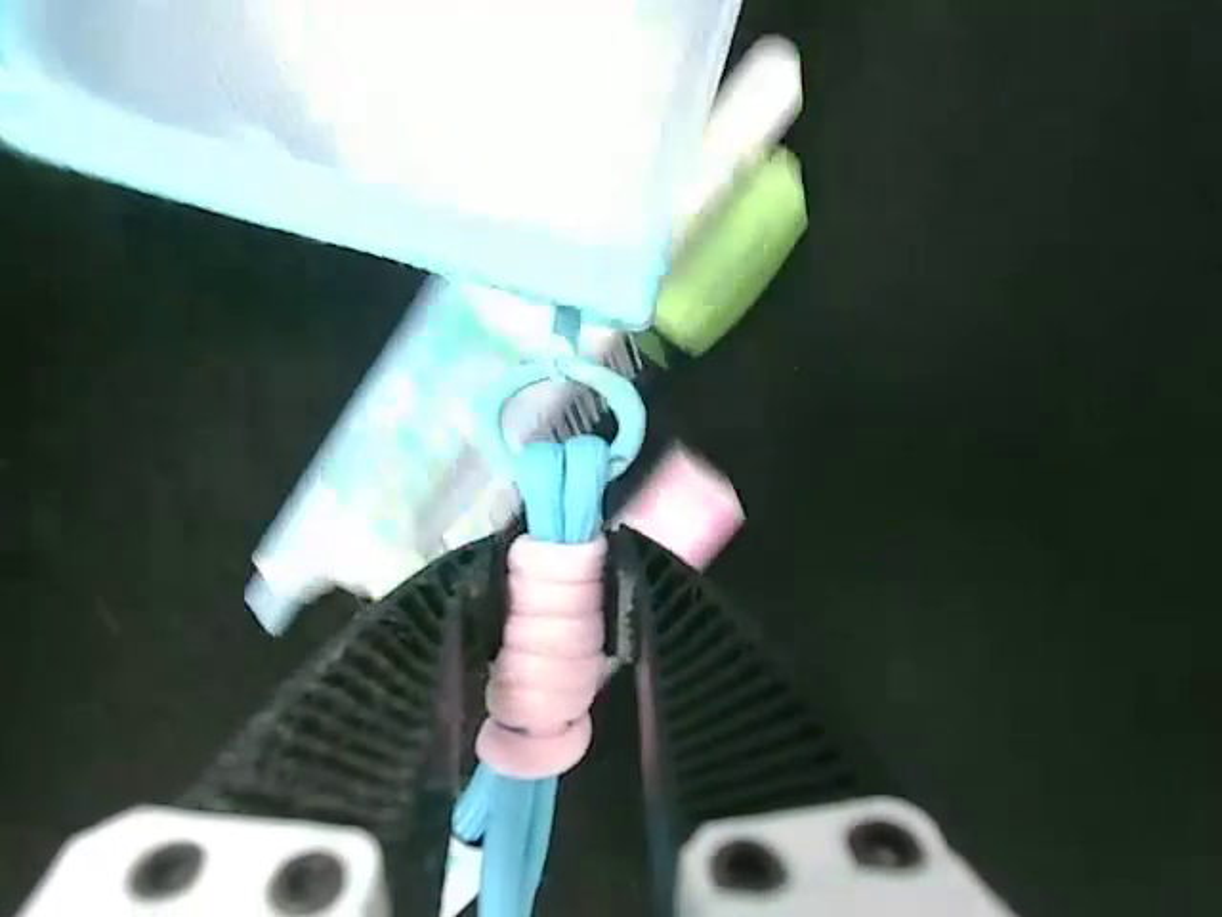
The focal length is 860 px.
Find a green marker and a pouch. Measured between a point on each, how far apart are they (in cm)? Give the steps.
Green marker: at (736, 239), depth ≈ 17.9 cm
Pouch: at (382, 98), depth ≈ 17.2 cm
Offset in the image plane ≈ 7.6 cm
Depth offset = 17.9 - 17.2 = 0.7 cm
Straight-line distance = √(offset in the image plane² + depth offset²) = √(7.6² + 0.7²) = 7.6 cm
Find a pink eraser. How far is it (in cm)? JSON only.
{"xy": [678, 499], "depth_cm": 18.9}
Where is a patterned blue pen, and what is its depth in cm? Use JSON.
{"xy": [382, 459], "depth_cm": 18.0}
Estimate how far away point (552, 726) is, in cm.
13.0
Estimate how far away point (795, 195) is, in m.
0.179
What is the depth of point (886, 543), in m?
0.204
